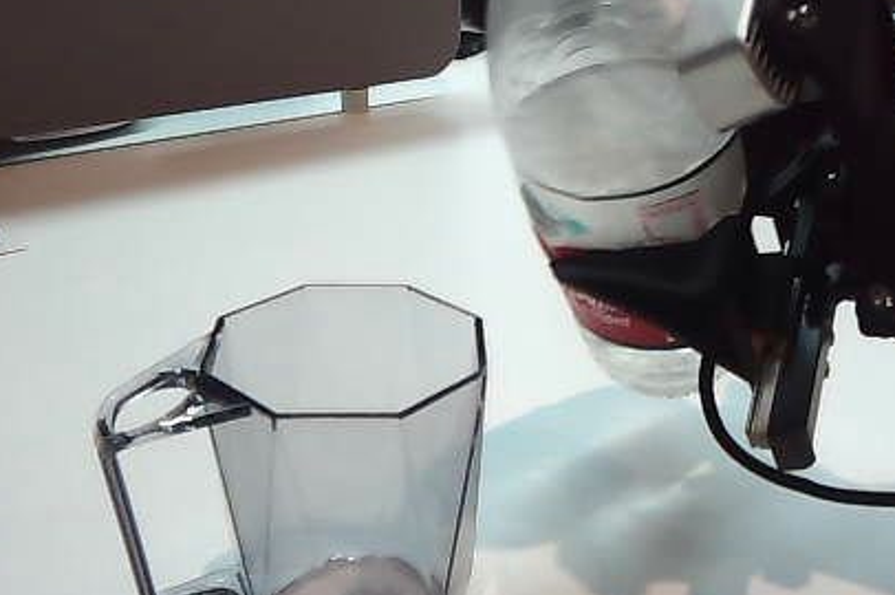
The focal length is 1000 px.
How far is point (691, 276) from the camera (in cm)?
30.9
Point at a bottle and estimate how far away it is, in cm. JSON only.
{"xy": [618, 164], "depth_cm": 29.5}
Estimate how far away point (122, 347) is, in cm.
48.5
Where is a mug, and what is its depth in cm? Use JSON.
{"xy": [333, 395], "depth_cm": 31.9}
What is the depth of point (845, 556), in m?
0.36
